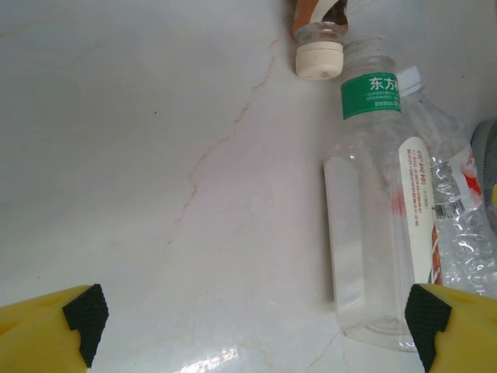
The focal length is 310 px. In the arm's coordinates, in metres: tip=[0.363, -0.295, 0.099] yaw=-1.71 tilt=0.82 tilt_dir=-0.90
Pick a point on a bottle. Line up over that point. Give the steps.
Bottle: at (377, 171)
Where the gripper would land: (162, 268)
Gap right in the image ~ 0.116 m
Gap up in the image ~ 0.053 m
Image right, in the arm's axes = (cos(yaw), sin(yaw)) = (cos(-1.71), sin(-1.71)) = (-0.139, -0.990)
Image up, in the arm's axes = (-sin(yaw), cos(yaw)) = (0.990, -0.139)
Move = gap right * image right + gap up * image up = 0.116 * (-0.139, -0.990) + 0.053 * (0.990, -0.139) = (0.036, -0.122) m
New position = tip + move = (0.363, -0.295) + (0.036, -0.122) = (0.399, -0.417) m
Distance to move = sqrt(0.036**2 + (-0.122)**2) = 0.127 m
Already lined up (within 0.02 m)? 0.127 >= 0.02, so no
